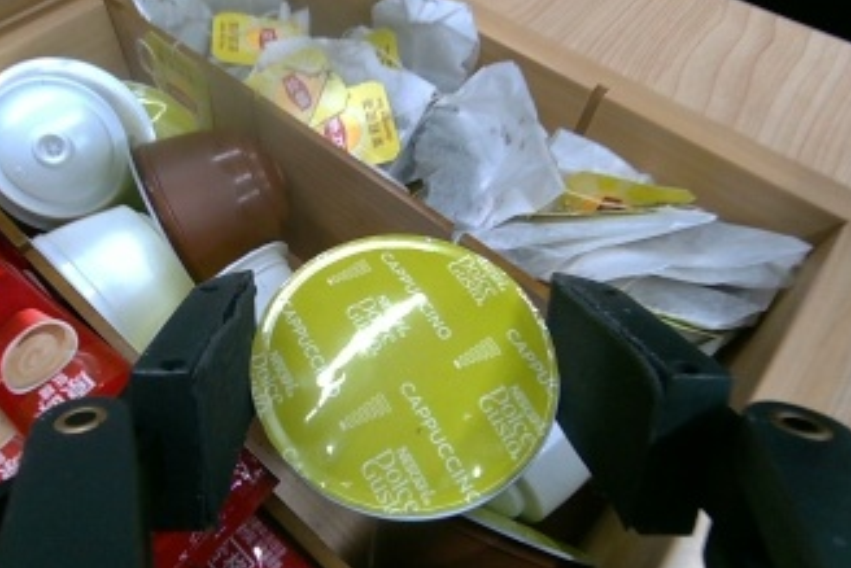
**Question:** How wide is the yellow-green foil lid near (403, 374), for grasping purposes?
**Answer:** About 0.046 metres across.

